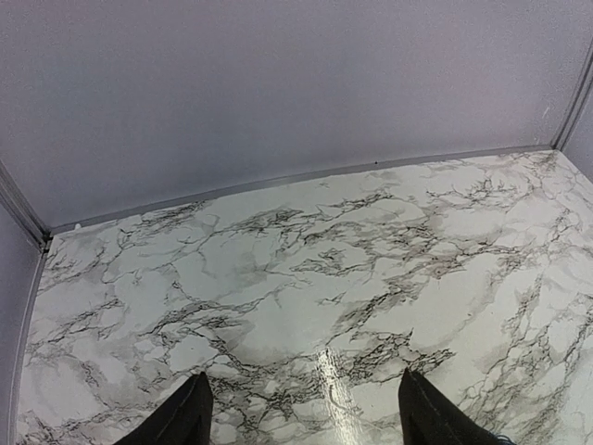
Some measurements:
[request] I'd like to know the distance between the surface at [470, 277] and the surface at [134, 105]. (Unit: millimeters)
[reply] Approximately 500 mm.
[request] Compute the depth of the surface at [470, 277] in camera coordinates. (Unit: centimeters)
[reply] The camera is 36.4 cm from the surface at [470, 277].
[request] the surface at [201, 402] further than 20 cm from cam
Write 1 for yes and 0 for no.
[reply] 0
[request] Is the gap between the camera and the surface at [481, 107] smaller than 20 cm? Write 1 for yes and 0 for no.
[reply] 0
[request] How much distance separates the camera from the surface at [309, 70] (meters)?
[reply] Approximately 0.389 m.
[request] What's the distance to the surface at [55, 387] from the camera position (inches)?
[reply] The camera is 10.5 in from the surface at [55, 387].
